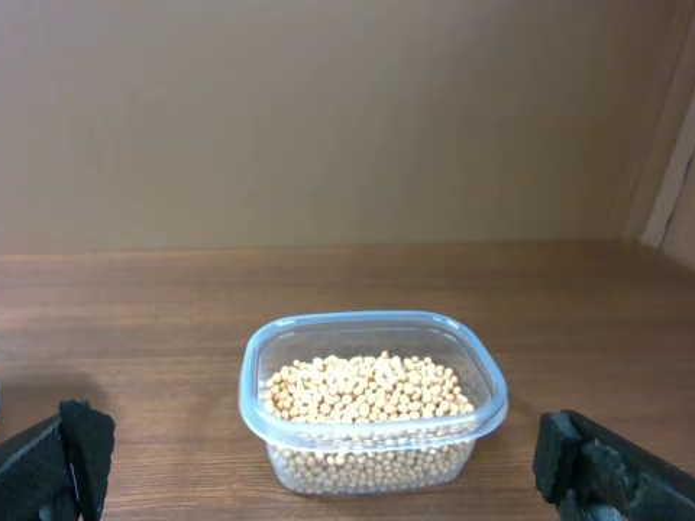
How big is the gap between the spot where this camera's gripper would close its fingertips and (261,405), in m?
0.178

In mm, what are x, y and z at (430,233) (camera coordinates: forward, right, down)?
(659, 115, -37)

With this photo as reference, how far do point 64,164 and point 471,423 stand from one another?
1.781 ft

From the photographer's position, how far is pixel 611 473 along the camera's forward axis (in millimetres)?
73

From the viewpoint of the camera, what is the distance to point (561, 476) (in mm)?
86

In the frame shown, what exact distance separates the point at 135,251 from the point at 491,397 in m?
0.498

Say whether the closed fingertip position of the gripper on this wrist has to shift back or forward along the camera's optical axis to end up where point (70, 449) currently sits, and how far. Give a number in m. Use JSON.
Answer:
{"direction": "back", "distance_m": 0.018}

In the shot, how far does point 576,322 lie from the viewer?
19.31 inches

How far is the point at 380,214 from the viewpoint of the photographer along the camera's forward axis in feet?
2.089

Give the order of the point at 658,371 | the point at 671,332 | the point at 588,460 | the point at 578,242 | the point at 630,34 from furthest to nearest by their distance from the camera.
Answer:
1. the point at 578,242
2. the point at 630,34
3. the point at 671,332
4. the point at 658,371
5. the point at 588,460

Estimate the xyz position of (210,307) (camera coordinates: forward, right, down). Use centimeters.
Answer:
(48.8, -14.4, 4.9)

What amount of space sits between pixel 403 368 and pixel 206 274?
30.4cm

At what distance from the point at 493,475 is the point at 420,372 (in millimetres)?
80

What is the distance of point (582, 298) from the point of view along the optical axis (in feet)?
1.756

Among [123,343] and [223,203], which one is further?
[223,203]

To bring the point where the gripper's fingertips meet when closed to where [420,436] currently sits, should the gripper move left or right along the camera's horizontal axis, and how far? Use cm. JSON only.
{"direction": "right", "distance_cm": 4.4}

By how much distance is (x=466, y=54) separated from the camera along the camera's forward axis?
56.5cm

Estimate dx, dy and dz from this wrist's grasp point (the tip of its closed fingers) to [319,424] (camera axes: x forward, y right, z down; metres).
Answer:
(0.156, -0.010, 0.053)

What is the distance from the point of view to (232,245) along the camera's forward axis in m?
0.624

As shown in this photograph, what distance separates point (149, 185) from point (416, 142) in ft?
1.117

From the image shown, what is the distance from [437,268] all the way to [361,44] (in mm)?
282

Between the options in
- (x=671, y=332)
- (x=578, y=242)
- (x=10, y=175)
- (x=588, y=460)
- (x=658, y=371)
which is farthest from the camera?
(x=578, y=242)

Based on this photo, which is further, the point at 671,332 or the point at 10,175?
the point at 10,175

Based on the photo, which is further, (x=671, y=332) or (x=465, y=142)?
(x=465, y=142)

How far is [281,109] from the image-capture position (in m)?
0.560

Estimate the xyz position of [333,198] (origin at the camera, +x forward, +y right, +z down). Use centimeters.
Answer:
(61.8, -1.9, -8.1)

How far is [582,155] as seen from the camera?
64.2 centimetres
